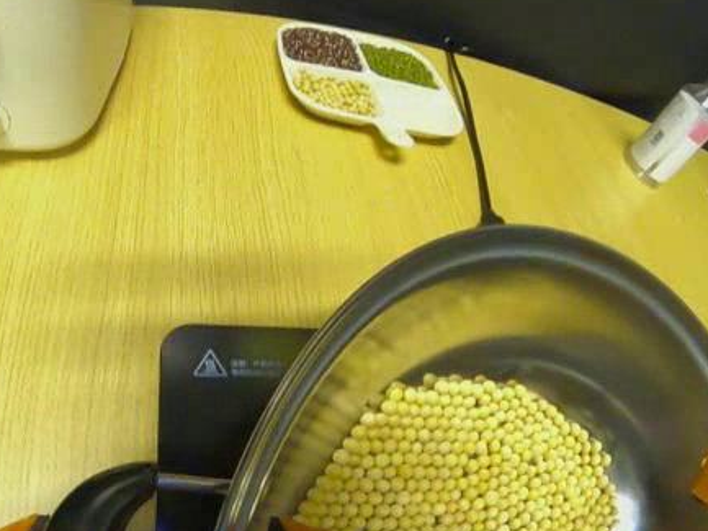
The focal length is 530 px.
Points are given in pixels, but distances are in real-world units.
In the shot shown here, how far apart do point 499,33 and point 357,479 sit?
55.5cm

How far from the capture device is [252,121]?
0.38 meters

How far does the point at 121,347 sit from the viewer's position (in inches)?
9.64

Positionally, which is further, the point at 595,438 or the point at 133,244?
the point at 133,244

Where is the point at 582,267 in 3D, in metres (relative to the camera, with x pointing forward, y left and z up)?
(0.194, -0.092, 0.001)

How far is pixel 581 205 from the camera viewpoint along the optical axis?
477 mm

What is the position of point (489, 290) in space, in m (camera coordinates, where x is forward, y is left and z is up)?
(0.193, -0.052, -0.009)

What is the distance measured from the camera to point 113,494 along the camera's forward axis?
118 millimetres

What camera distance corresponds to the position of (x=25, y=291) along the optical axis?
0.24 metres

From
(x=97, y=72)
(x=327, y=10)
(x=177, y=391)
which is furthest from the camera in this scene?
(x=327, y=10)

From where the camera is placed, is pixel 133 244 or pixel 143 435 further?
pixel 133 244

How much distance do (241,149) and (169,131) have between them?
53 mm

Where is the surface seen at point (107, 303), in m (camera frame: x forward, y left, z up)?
(0.255, 0.131, -0.022)

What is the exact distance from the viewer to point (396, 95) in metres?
0.44

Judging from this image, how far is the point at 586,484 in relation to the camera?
0.719 feet

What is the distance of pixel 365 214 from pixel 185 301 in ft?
0.48

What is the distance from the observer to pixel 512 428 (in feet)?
0.72

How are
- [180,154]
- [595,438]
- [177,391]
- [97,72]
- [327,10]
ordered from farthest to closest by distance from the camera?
[327,10]
[180,154]
[97,72]
[595,438]
[177,391]

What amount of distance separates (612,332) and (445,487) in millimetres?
105

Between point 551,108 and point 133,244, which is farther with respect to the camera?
point 551,108

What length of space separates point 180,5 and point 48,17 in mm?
313

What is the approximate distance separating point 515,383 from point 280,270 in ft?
0.51

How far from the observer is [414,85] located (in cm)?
46.0
